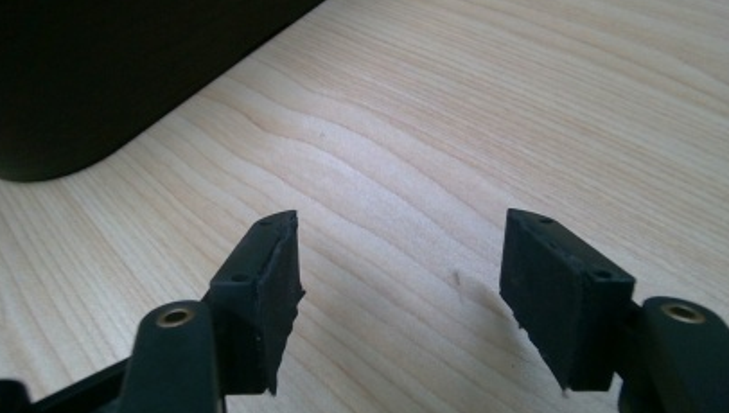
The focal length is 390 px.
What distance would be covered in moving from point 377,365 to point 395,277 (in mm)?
26

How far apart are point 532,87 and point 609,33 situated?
50 millimetres

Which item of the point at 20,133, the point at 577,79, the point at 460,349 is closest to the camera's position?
the point at 460,349

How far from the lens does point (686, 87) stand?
150 mm

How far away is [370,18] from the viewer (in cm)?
19.3

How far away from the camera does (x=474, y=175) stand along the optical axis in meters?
0.138

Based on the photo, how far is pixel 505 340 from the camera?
0.108m

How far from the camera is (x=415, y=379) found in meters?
0.105

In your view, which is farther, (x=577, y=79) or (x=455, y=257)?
(x=577, y=79)

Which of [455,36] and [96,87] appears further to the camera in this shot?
[455,36]

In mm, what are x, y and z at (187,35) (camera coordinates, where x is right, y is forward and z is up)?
(-71, 157, 69)

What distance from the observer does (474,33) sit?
17.9 cm

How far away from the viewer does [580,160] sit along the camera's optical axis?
0.137m

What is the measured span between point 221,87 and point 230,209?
0.067m

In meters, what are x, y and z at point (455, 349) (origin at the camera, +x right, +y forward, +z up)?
(0.025, 0.108, -0.040)

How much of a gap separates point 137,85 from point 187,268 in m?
0.077

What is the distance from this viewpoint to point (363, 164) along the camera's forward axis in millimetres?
145

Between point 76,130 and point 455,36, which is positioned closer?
point 76,130

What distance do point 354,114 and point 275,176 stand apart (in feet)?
0.136

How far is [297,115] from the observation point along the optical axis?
0.162m

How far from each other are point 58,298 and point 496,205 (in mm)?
149

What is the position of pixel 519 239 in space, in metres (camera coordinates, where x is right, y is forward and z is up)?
(0.035, 0.086, -0.007)

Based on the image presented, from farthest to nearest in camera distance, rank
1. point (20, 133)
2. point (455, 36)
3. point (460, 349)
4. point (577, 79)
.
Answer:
1. point (455, 36)
2. point (577, 79)
3. point (20, 133)
4. point (460, 349)
